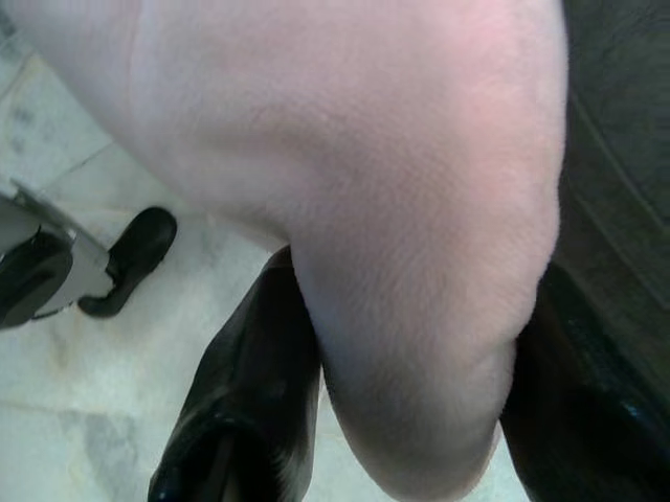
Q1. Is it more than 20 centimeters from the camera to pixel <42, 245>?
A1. Yes.

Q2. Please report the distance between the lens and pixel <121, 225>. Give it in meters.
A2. 0.652

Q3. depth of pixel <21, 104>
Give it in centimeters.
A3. 67.3

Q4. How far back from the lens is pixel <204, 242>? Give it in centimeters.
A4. 64.8

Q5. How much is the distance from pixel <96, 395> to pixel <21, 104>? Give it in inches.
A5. 18.8

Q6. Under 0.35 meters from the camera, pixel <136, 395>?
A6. No.

